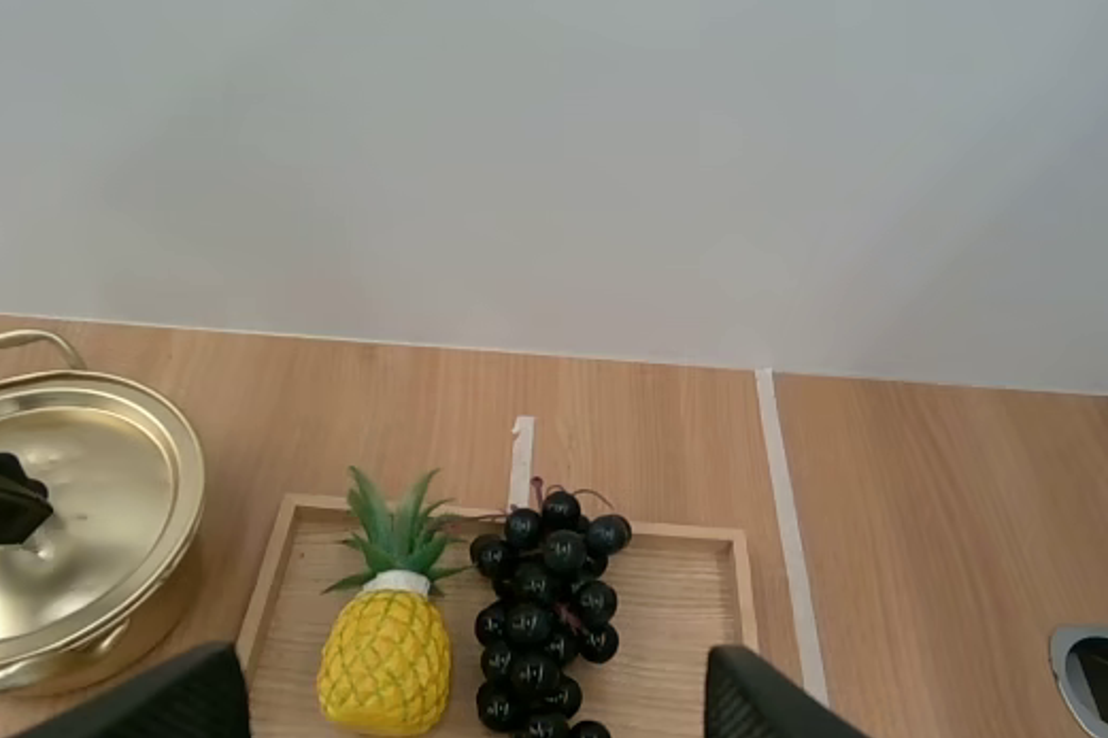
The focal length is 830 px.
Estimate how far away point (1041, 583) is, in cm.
48.5
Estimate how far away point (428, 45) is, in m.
0.406
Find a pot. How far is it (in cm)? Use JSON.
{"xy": [37, 617], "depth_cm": 34.7}
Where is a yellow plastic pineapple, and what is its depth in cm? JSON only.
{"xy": [385, 651], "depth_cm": 36.2}
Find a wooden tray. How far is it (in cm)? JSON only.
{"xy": [683, 585], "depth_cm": 45.9}
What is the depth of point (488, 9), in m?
0.391
